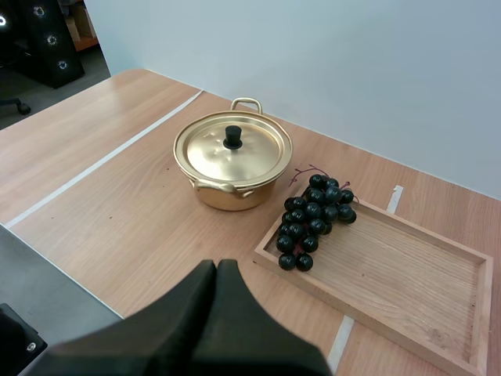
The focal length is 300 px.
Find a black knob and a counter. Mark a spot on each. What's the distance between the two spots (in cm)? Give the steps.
Black knob: pixel (232, 137), depth ≈ 41.3 cm
Counter: pixel (118, 212), depth ≈ 43.7 cm
Gap in the image plane ≈ 19.7 cm
Depth gap = 43.7 − 41.3 = 2.4 cm
Straight-line distance = √(gap in the image plane² + depth gap²) = √(19.7² + 2.4²) = 19.8 cm
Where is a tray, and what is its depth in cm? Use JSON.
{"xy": [407, 267], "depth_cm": 38.3}
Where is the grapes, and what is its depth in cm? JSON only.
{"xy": [313, 215], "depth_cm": 37.2}
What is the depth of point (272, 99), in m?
0.597
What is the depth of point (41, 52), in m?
1.814
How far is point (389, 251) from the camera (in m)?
0.398
